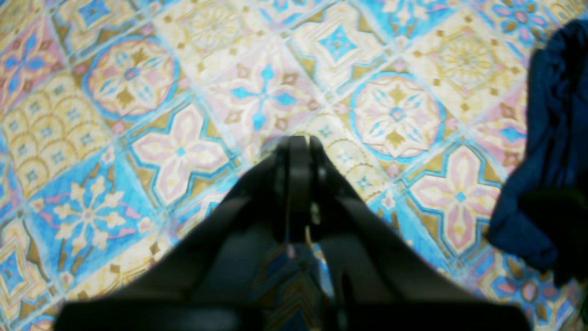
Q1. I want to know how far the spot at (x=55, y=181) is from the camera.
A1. approx. 21 cm

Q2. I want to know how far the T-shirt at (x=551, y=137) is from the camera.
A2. approx. 22 cm

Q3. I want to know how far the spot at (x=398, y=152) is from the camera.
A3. approx. 22 cm

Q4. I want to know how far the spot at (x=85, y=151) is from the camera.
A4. approx. 22 cm

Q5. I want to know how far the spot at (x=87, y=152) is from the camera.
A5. approx. 22 cm

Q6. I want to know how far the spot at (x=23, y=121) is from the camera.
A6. approx. 22 cm

